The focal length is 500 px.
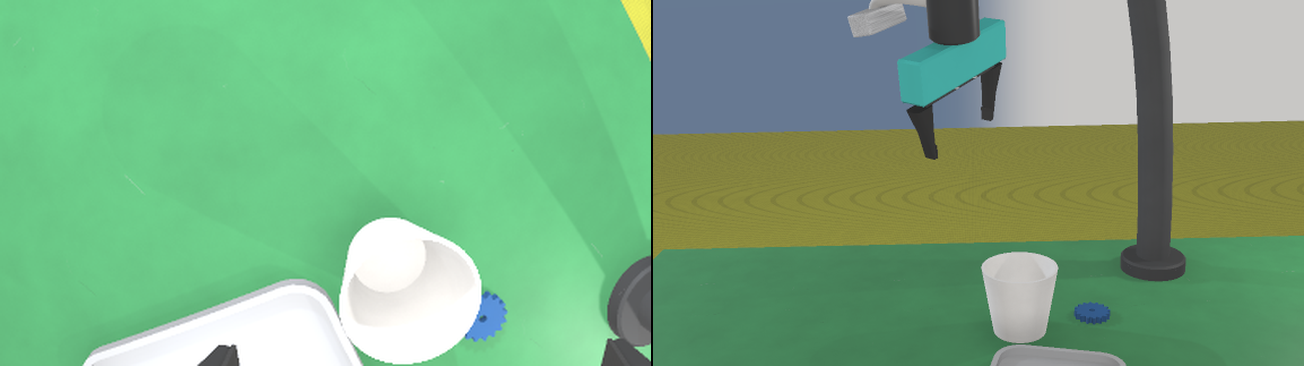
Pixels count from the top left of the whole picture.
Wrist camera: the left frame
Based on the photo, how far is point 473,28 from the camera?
341mm

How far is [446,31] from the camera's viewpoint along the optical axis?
34.1 cm

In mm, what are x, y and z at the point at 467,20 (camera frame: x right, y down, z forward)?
(102, -119, 340)

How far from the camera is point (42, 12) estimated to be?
12.64 inches

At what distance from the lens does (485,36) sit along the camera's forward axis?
34.3 cm

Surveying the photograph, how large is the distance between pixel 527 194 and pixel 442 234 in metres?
0.076

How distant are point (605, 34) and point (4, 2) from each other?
1.574ft

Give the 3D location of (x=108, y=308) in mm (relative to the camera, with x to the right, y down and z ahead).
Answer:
(-176, 102, 371)

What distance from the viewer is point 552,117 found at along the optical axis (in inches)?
14.11

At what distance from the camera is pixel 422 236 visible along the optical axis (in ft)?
0.936

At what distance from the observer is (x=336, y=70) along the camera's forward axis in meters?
0.343

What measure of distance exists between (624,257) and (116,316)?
0.438m

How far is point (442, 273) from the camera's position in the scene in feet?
1.131
